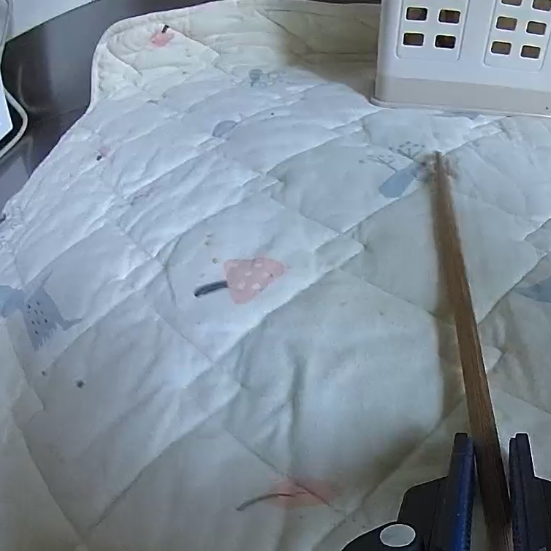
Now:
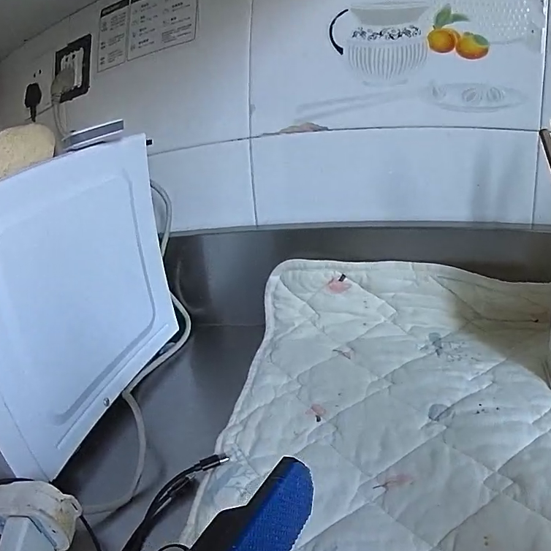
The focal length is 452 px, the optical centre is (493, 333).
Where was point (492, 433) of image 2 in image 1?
[273, 135]
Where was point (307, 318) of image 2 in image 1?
[129, 80]
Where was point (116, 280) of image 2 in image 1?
out of view
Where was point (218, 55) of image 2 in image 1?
out of view
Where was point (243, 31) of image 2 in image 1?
out of view
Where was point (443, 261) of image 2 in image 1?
out of view
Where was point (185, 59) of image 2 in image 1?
out of view
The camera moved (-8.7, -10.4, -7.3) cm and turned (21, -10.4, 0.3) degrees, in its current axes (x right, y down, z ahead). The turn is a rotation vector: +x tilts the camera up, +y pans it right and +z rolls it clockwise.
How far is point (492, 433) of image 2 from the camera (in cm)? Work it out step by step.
Match in image 1: (273, 135)
Lens distortion: too large to triangulate
Depth by eye ~ 35.9 cm
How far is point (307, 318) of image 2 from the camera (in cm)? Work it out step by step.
Match in image 1: (129, 80)
Lens distortion: too large to triangulate
Depth by eye ~ 48.5 cm
